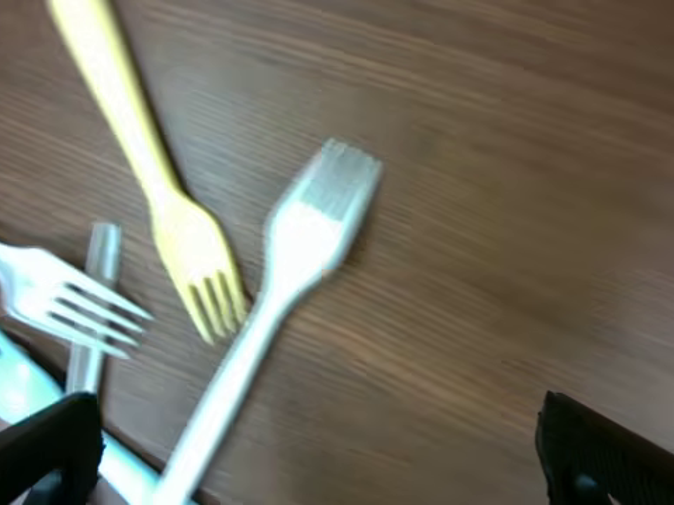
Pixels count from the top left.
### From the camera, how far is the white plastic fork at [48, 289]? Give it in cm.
The distance from the camera to the white plastic fork at [48, 289] is 17 centimeters.

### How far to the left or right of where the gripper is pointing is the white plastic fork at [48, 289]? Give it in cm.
The left/right gap between the gripper fingers and the white plastic fork at [48, 289] measures 11 centimeters left.

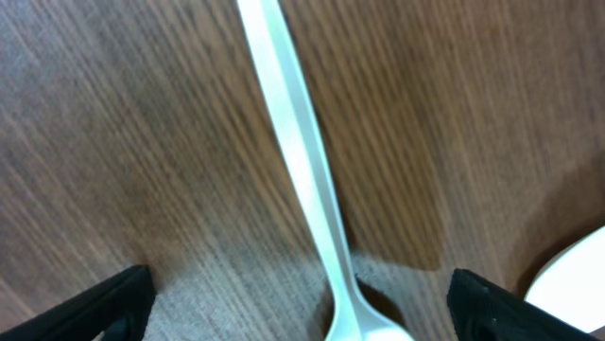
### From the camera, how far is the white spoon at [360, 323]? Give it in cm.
The distance from the camera to the white spoon at [360, 323] is 10 centimeters.

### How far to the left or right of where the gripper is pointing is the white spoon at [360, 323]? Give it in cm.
The left/right gap between the gripper fingers and the white spoon at [360, 323] measures 2 centimeters right.

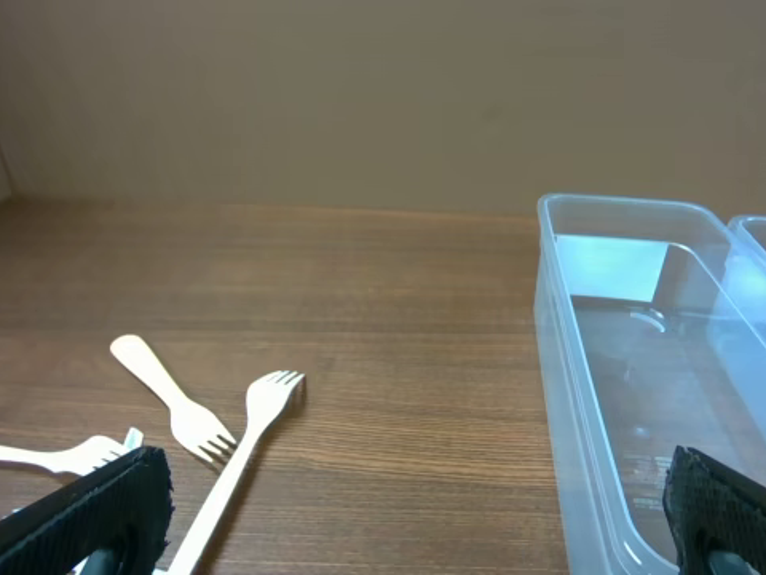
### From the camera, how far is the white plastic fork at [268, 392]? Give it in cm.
The distance from the camera to the white plastic fork at [268, 392] is 33 centimeters.

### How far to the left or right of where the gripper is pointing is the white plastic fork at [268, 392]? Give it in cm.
The left/right gap between the gripper fingers and the white plastic fork at [268, 392] measures 10 centimeters left.

